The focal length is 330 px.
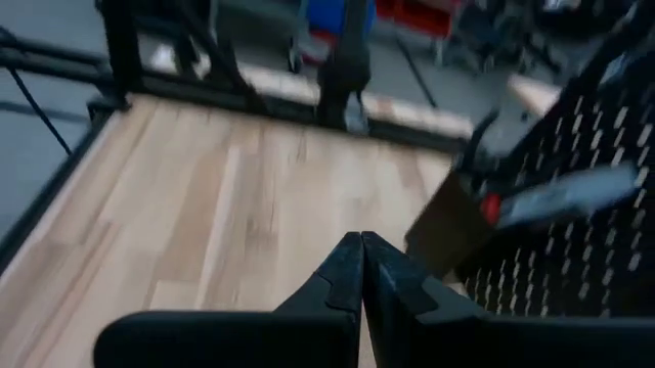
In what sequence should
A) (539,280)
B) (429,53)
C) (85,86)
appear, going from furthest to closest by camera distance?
(429,53)
(85,86)
(539,280)

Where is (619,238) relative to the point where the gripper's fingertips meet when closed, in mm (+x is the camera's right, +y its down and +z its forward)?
(243, 28, 177)

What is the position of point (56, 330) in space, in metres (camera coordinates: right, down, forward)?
(-0.255, 0.136, 0.306)

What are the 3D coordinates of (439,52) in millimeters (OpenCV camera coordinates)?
(1148, -1385, 3415)

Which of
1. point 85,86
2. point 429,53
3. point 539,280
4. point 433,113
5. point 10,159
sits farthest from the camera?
point 429,53

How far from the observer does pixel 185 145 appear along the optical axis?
522 mm

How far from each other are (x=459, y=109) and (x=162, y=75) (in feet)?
8.486

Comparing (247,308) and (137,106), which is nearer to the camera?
(247,308)

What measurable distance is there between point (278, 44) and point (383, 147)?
222.7 cm

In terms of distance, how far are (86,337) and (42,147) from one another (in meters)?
1.470

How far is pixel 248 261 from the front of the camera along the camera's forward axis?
414 mm

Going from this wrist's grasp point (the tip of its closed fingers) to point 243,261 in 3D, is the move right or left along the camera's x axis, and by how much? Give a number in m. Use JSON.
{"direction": "left", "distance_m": 0.117}

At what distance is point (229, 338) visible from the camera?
3.5cm

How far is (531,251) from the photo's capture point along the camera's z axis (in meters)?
0.357

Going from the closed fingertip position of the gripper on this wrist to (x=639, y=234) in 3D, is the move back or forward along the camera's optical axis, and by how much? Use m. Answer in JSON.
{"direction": "forward", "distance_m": 0.165}

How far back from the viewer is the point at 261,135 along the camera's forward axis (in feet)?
1.941

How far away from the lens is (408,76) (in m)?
2.981

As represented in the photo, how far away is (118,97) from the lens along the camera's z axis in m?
0.543

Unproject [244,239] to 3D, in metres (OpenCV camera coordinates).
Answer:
(-0.111, 0.070, 0.433)

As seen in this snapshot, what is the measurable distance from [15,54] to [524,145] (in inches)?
30.32

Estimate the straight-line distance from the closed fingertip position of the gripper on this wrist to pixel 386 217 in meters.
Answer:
0.438

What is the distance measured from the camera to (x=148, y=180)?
455 mm

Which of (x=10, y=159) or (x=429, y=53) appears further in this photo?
(x=429, y=53)

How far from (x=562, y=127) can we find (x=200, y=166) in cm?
46.7

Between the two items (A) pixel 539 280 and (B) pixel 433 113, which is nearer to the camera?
(A) pixel 539 280

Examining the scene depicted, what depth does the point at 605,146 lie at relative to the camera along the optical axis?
0.990ft

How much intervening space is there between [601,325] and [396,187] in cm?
57.2
